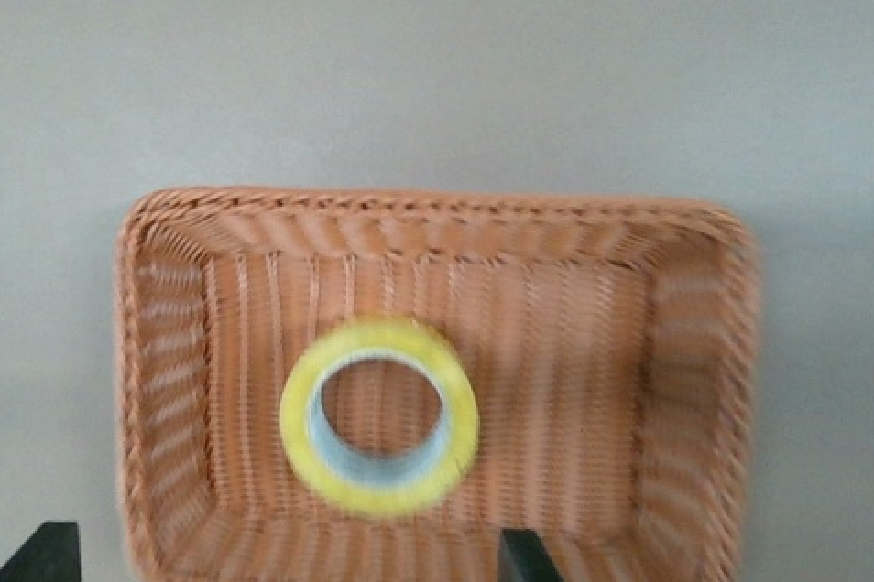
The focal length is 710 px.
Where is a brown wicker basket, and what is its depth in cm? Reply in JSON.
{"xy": [596, 317], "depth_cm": 42.9}
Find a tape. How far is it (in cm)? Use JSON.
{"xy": [363, 484], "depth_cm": 41.4}
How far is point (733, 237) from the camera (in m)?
0.361
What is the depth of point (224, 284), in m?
0.453
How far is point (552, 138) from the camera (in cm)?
42.5
